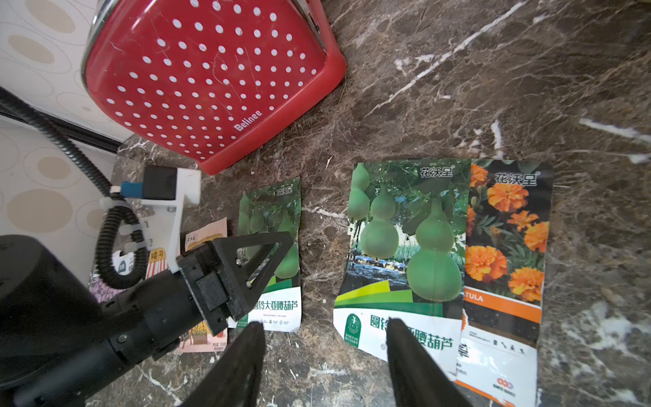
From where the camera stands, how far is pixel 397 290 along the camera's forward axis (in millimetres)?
204

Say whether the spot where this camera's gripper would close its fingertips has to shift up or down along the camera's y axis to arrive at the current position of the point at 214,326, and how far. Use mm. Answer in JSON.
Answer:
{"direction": "down", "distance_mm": 43}

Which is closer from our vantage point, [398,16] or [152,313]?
[152,313]

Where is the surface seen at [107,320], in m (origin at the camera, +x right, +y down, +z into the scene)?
(-0.157, 0.080, 0.165)

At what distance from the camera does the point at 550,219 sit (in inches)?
6.88

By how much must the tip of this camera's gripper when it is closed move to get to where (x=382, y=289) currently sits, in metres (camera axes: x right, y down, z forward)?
(0.054, 0.025, 0.116)

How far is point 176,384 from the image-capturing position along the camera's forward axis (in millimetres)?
334

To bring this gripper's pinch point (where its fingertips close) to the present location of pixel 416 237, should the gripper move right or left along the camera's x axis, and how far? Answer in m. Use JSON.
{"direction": "right", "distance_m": 0.084}

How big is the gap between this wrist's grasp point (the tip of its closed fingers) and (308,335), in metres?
0.179

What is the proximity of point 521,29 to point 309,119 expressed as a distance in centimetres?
23.8

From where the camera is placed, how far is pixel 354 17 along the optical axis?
0.325 metres

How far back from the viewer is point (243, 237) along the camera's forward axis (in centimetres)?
21.2

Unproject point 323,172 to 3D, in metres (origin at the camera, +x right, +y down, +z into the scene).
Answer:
(-0.001, -0.036, 0.290)

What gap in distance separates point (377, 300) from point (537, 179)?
160 mm

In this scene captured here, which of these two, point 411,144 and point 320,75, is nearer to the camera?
point 411,144

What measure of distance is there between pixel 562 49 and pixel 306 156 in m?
0.265

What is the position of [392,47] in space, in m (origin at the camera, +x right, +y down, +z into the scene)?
(0.085, -0.179, 0.281)

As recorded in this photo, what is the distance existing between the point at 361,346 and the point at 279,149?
257 mm

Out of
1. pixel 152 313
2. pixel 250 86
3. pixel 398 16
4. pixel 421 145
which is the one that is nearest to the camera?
pixel 152 313

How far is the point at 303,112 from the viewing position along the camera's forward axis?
0.308 m

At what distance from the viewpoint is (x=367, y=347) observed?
0.683 ft

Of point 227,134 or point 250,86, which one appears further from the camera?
point 227,134

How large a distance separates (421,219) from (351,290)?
94 millimetres

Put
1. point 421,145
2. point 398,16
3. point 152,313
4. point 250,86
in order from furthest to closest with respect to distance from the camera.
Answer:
point 398,16
point 250,86
point 421,145
point 152,313

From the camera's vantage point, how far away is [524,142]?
0.194 meters

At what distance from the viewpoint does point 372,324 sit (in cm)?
21.0

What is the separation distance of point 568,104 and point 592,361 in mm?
176
